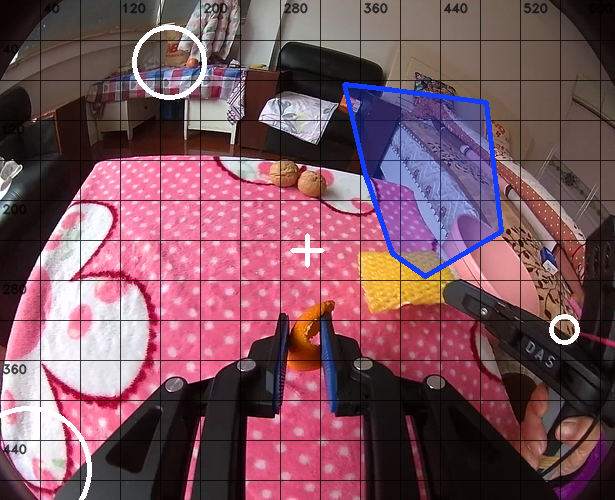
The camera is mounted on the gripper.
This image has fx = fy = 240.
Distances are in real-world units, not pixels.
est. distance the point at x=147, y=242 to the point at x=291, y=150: 1.32 m
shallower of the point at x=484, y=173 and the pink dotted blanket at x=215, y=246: the pink dotted blanket at x=215, y=246
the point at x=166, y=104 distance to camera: 1.45 m
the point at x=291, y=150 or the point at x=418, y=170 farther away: the point at x=291, y=150
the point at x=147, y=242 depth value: 0.19 m
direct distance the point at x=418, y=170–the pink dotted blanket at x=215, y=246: 1.05 m
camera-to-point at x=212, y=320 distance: 0.17 m
